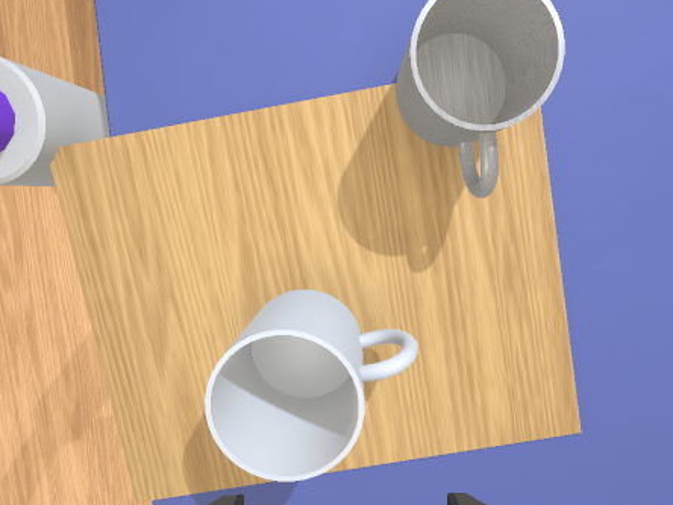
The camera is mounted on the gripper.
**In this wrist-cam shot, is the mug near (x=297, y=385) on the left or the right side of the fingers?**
Left

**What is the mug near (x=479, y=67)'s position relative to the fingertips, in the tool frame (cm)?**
9 centimeters to the right, 20 centimeters up and 18 centimeters forward

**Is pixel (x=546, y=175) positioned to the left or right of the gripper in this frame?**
Right

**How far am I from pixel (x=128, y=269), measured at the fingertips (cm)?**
~26 centimeters

